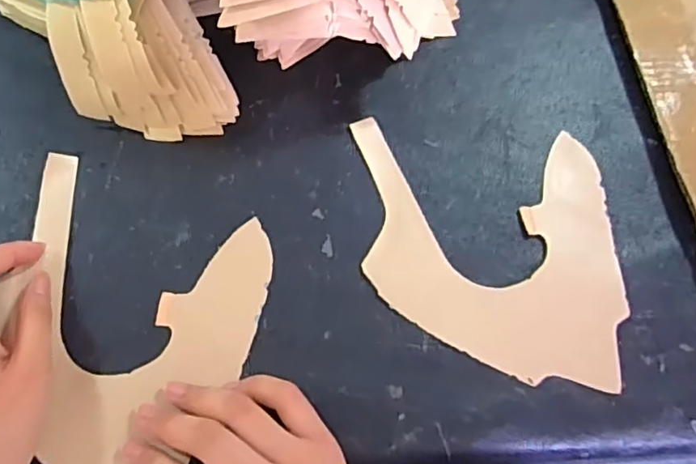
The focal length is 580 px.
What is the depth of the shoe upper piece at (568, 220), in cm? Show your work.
Edge pixels: (362, 262), (619, 262)
Actual span ≈ 15.9 cm
Span in the image = 619 − 362 = 257 px
Distance = focal length × actual span ÷ span in the image = 580 × 15.9 ÷ 257 = 35.9 cm
